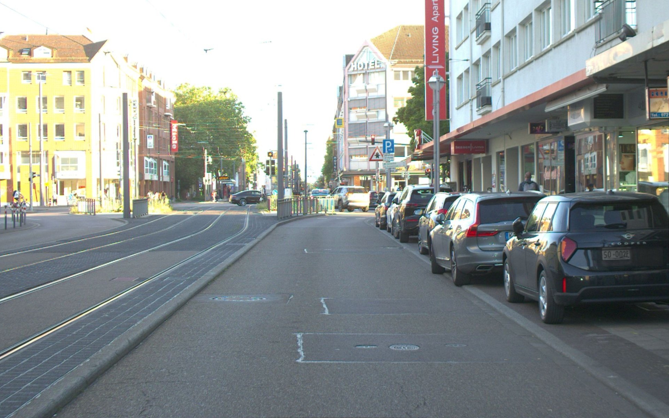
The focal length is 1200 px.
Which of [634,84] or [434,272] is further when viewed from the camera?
[434,272]

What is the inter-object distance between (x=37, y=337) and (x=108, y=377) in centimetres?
243

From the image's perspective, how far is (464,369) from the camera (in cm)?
1026

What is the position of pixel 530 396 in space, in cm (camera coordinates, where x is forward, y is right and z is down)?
(905, 148, 141)

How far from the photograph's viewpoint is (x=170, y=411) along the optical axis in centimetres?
835

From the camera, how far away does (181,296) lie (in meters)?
16.2

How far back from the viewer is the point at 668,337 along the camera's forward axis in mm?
12114

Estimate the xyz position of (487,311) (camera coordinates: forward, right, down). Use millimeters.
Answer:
(15287, 1952, 1303)

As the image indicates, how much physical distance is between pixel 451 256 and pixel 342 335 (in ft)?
27.1

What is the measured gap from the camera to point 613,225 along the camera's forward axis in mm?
13021

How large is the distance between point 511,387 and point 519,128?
29.8 m

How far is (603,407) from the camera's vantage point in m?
8.65

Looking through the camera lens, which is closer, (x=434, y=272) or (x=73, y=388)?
(x=73, y=388)

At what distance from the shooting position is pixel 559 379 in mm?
9906

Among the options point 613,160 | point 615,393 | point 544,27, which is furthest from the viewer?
point 544,27

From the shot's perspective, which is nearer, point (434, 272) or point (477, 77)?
point (434, 272)

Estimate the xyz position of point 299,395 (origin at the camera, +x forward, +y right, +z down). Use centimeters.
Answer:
(898, -26, 139)

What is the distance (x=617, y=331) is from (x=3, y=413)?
713cm

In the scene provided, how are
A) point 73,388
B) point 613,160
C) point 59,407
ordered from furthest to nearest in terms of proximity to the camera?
point 613,160 > point 73,388 > point 59,407

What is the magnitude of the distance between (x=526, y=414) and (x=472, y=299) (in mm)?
8866

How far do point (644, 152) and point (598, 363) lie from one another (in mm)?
17264

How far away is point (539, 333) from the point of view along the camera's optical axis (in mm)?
12782

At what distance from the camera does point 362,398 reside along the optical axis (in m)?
8.99
